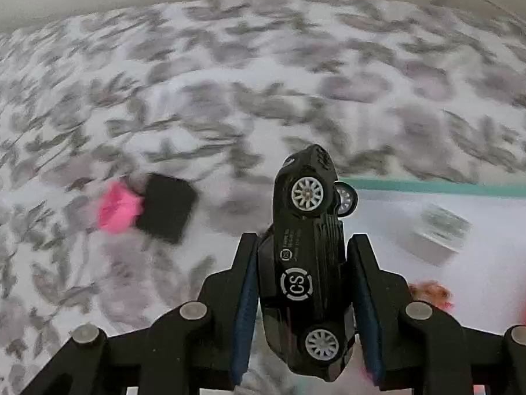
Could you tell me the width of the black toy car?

3 centimeters

